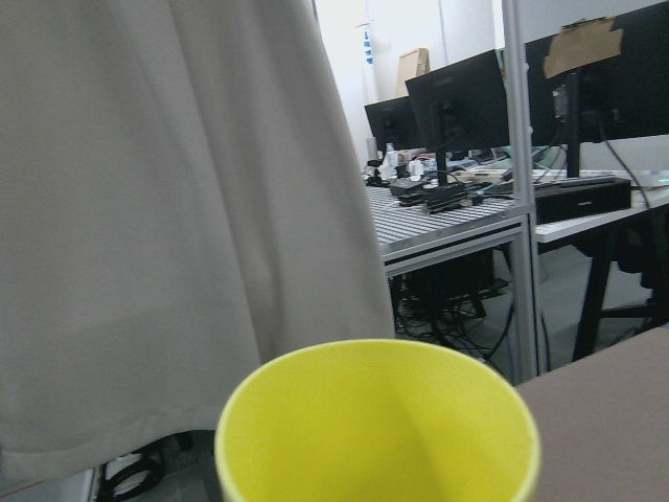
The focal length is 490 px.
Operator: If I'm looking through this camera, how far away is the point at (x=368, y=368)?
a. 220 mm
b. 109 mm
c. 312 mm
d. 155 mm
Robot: d. 155 mm
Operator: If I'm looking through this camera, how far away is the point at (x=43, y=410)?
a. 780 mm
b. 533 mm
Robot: a. 780 mm
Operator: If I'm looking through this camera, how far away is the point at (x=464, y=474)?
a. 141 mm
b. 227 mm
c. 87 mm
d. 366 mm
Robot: a. 141 mm
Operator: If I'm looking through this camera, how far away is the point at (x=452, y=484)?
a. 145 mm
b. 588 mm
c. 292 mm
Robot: a. 145 mm
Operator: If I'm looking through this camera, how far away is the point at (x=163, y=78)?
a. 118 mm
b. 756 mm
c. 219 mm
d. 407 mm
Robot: b. 756 mm
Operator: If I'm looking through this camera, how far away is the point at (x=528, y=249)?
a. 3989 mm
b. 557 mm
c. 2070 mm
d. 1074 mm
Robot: d. 1074 mm
